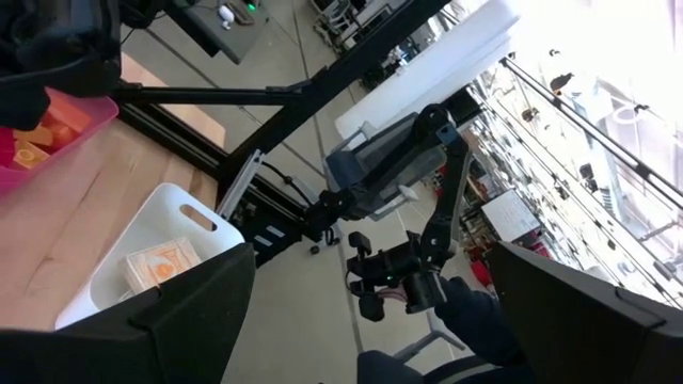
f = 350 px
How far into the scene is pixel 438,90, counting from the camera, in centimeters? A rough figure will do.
360 cm
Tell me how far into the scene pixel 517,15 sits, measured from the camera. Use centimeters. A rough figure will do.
320 cm
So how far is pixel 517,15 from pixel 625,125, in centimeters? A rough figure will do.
171 cm
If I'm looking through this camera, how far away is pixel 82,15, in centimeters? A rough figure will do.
27 cm
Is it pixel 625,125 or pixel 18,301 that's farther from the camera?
Pixel 625,125
